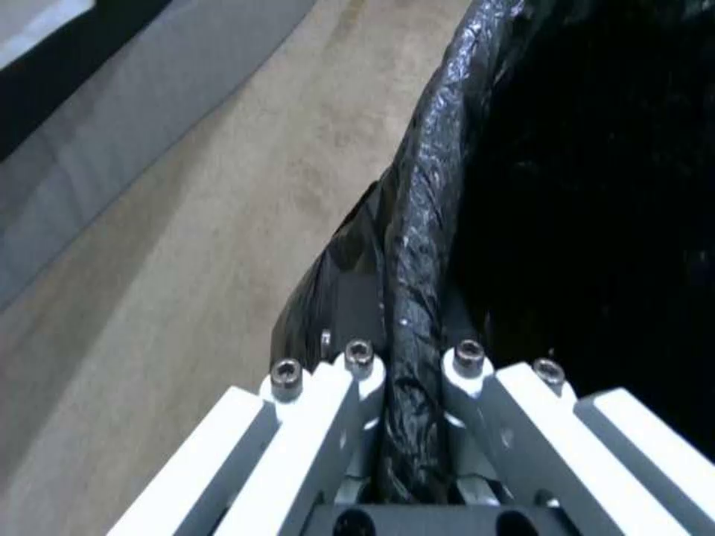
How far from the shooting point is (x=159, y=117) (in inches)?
24.87

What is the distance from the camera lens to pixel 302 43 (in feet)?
2.992

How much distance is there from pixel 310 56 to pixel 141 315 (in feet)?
1.996

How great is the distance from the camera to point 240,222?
0.627 m

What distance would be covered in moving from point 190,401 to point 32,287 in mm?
277

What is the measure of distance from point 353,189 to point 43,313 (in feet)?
1.639

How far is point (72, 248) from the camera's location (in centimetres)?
55.6

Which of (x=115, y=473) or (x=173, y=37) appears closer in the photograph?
(x=115, y=473)

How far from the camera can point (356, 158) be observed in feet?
2.426

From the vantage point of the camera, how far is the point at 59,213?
20.44 inches

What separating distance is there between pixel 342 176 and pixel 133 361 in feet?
1.378

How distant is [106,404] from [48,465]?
0.230 feet

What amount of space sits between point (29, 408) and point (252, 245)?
1.066 ft

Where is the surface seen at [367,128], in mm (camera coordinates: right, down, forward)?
(20, -227, 790)

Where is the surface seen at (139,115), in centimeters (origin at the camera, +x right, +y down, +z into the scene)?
(-35.9, -18.9, 59.3)

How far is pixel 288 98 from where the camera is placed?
803mm

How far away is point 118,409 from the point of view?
1.506 ft

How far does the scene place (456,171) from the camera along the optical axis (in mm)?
112

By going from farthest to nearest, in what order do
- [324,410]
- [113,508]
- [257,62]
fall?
[257,62], [113,508], [324,410]

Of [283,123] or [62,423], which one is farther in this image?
[283,123]

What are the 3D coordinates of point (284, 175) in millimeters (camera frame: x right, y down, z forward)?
(-139, -132, 692)

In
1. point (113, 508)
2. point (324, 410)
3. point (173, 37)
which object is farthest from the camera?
point (173, 37)

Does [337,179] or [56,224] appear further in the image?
[337,179]
